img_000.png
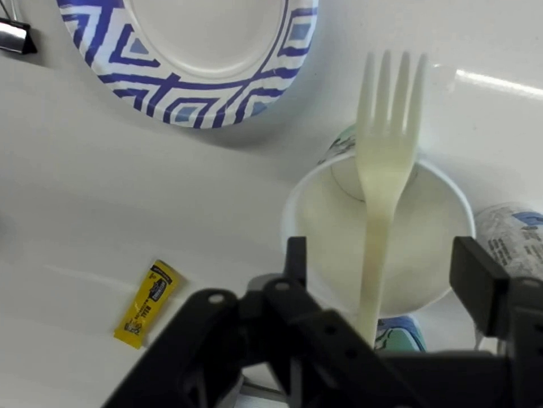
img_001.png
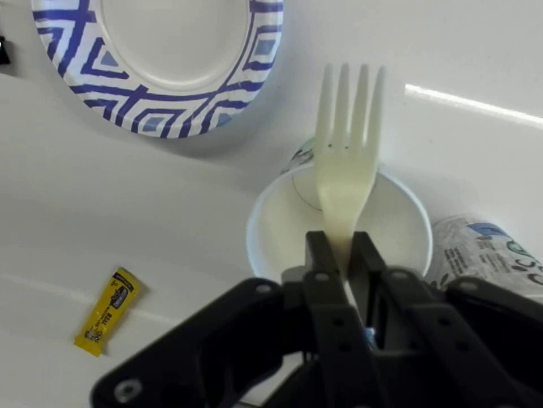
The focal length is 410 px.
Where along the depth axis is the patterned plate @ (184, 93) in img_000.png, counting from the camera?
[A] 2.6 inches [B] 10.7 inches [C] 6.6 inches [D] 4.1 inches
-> B
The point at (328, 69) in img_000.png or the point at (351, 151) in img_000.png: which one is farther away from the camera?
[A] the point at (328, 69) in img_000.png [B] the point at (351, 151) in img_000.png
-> A
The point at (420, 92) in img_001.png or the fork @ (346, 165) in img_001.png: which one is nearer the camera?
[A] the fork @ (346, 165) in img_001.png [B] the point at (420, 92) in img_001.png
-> A
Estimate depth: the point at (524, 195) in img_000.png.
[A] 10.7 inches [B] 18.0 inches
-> A
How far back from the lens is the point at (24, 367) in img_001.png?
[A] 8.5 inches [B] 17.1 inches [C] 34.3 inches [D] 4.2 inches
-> B
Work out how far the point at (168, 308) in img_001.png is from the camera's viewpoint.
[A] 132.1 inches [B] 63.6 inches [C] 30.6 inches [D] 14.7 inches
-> D
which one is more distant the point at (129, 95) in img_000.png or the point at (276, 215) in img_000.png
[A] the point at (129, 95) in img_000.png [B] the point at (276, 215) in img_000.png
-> B
